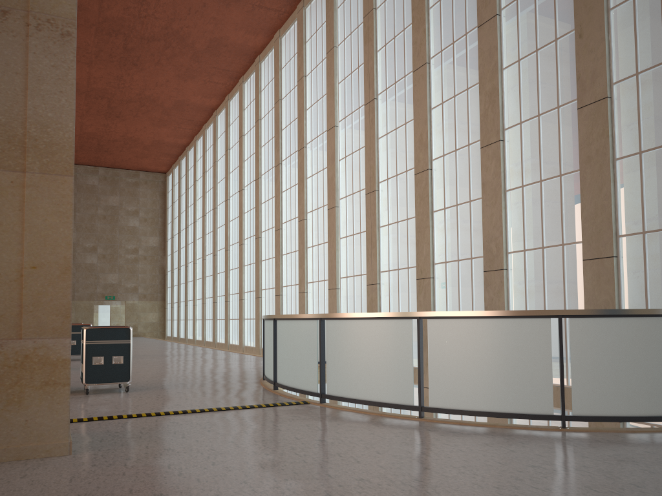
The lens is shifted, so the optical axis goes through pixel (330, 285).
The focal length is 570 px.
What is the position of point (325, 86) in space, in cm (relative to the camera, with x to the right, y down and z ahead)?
(-25, -898, 2583)

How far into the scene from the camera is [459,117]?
17253mm

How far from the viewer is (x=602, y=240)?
12515 mm

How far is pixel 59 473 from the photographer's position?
20.5 feet

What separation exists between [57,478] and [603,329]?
293 inches

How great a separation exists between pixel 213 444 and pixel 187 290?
146 ft

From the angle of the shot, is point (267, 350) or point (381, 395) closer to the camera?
point (381, 395)

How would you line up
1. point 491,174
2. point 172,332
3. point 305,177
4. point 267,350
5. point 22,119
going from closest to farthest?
point 22,119
point 267,350
point 491,174
point 305,177
point 172,332

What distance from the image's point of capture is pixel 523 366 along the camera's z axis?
341 inches

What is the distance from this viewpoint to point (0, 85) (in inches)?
278

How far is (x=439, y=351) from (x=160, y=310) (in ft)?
179

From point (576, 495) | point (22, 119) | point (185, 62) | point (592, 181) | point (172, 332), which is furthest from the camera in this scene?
point (172, 332)

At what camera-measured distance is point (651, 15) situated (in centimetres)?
1174

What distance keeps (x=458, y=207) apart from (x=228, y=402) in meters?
9.45

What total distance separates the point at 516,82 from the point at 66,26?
1154cm

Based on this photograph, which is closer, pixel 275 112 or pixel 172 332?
pixel 275 112

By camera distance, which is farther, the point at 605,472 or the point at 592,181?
the point at 592,181

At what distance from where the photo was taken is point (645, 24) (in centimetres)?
1186

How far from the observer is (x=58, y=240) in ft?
23.7

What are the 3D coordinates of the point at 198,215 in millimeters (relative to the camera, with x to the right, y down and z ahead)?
(-11018, -5847, 47676)

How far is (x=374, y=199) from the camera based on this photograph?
2142 centimetres

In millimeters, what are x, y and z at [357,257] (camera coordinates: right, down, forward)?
(1047, -1125, 22870)

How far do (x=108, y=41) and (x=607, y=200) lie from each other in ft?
96.5
